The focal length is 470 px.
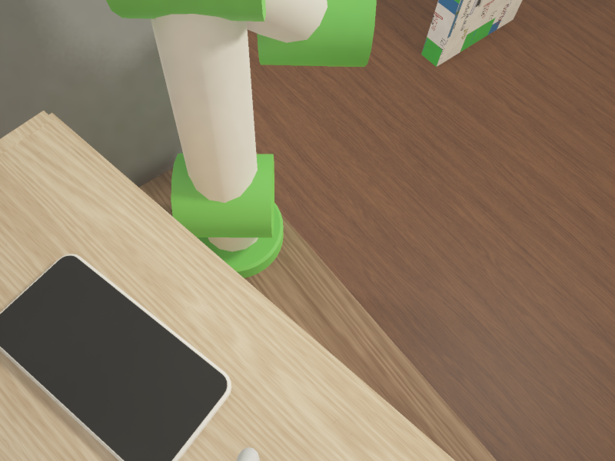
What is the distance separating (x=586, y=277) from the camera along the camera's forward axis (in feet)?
4.69

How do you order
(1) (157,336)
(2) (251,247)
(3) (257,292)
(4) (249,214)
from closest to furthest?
1. (1) (157,336)
2. (3) (257,292)
3. (4) (249,214)
4. (2) (251,247)

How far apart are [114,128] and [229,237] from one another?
9.14 inches

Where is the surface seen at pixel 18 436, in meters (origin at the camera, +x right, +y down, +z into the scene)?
(-0.177, 0.126, 0.289)

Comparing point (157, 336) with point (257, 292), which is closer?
point (157, 336)

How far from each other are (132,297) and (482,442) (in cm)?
115.5

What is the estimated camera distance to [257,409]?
301mm

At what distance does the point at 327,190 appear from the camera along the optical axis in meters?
1.54

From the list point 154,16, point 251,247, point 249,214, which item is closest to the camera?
point 154,16

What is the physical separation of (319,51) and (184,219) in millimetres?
245

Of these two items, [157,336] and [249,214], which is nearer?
[157,336]

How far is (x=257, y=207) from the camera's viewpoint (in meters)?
0.56

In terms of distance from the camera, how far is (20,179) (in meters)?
0.37

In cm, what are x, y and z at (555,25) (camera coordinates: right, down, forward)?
(102.1, -84.4, 195.0)

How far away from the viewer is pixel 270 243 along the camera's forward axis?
67.1 centimetres

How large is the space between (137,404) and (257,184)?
1.034 ft

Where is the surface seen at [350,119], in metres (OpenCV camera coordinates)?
(0.154, -0.395, 1.682)

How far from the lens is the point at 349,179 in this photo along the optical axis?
156.4 centimetres

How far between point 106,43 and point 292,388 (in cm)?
46.6

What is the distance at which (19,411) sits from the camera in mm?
295

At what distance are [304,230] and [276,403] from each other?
1173 millimetres

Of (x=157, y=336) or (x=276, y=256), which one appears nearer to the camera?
(x=157, y=336)

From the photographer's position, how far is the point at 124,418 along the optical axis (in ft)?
0.94
